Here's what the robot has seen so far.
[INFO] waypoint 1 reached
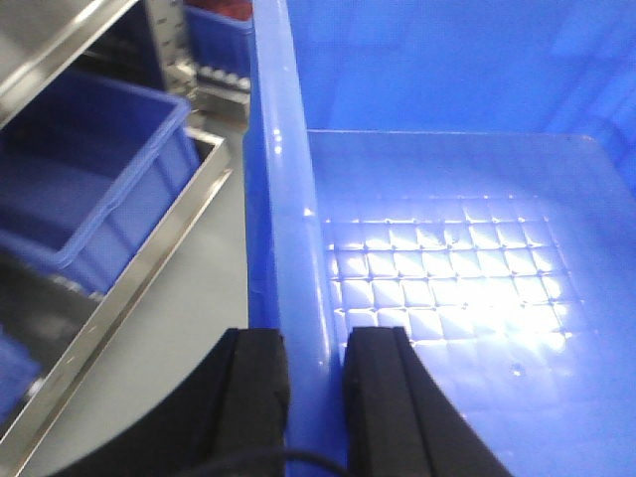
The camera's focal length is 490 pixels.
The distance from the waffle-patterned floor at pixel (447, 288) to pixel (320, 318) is nine inches.
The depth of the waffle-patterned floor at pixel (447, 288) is thirteen inches.
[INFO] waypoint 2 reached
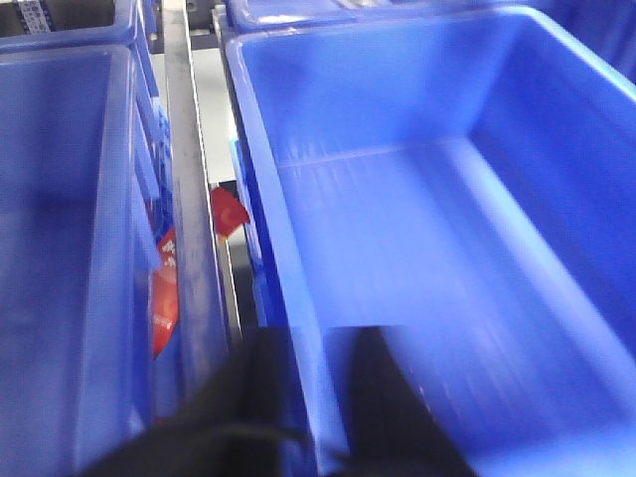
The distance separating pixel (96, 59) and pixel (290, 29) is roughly seven inches.
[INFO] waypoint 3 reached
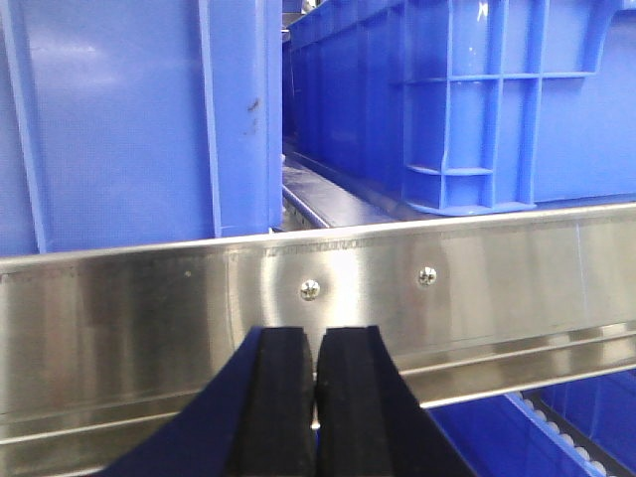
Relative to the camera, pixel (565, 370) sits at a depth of eleven inches.
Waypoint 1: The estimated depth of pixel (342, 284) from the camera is twelve inches.
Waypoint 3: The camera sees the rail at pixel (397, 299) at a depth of ten inches.
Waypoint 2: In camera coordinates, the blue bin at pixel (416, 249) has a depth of nineteen inches.
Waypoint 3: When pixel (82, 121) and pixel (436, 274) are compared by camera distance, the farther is pixel (436, 274).
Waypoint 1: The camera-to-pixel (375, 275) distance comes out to twelve inches.
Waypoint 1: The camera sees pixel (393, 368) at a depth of four inches.
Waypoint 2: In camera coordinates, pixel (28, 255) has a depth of eighteen inches.
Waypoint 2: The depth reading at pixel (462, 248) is nineteen inches.
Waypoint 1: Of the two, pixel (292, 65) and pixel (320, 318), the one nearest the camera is pixel (320, 318).
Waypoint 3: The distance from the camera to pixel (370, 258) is nine inches.
